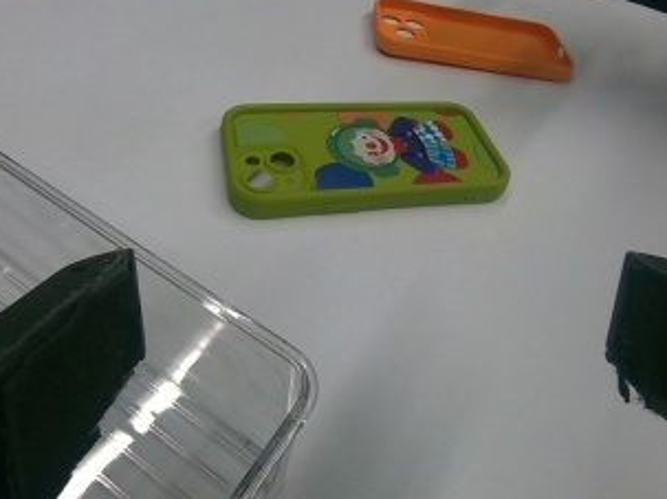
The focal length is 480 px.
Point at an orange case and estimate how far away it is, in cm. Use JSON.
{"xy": [428, 31], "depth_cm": 37.7}
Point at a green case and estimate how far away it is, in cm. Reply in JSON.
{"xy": [318, 157], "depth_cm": 24.7}
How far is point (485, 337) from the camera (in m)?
0.205
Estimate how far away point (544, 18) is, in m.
0.430
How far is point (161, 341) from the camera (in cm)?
18.3
